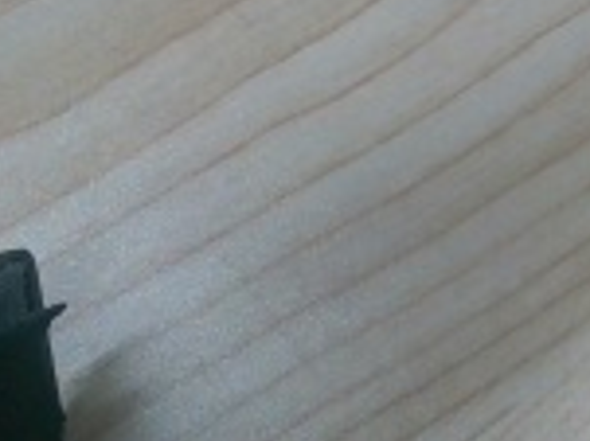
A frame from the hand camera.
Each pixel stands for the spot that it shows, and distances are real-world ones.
[request] Judging from the image, how far is point (345, 134) from point (150, 290)? Reply in plain English.
[reply] The distance from point (345, 134) to point (150, 290) is 3.4 centimetres.
[request] What's the range from the camera to point (345, 134)? Reply in plain English.
[reply] Point (345, 134) lies at roughly 12.0 centimetres from the camera.
[request] what depth is point (318, 189) at
Reply in plain English.
[reply] Point (318, 189) appears at a camera distance of 11.7 centimetres.
[request] the depth at point (150, 290)? Reply in plain English.
[reply] From the look of it, point (150, 290) is 11.3 centimetres from the camera.
[request] I'd like the distance from the camera to point (275, 91). Reply in plain English.
[reply] The distance between the lens and point (275, 91) is 12.5 centimetres.
[request] Distance of point (263, 193) from camera < 30 centimetres?
[reply] Yes.
[request] Where along the depth axis is point (201, 435), counting from the camera? Reply in plain English.
[reply] Point (201, 435) lies at roughly 10.4 centimetres from the camera.
